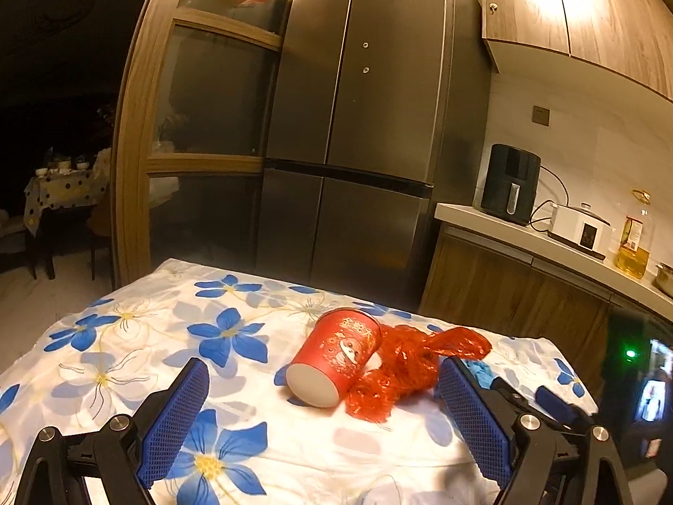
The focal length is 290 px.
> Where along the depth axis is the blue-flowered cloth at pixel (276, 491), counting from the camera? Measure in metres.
0.158 m.
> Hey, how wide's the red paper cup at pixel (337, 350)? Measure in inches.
2.1 in.
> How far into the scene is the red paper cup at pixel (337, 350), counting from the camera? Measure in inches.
9.4 in.
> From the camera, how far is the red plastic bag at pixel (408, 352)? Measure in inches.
9.8 in.
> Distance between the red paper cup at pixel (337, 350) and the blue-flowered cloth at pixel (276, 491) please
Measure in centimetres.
12.3 cm.
